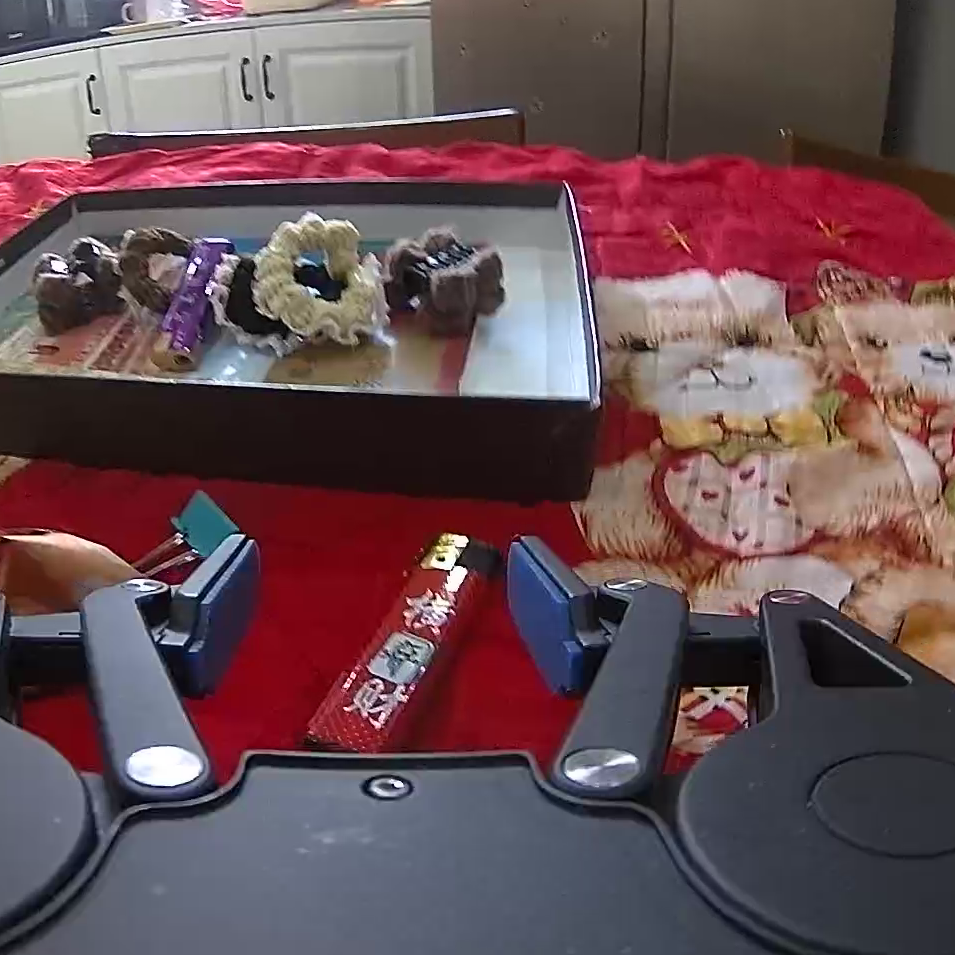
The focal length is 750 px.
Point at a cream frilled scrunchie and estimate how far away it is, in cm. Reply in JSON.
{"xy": [343, 320], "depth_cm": 32.1}
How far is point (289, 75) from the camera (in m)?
1.722
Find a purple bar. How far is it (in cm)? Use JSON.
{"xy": [182, 329], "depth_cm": 32.5}
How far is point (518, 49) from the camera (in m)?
1.269
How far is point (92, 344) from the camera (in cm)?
35.1
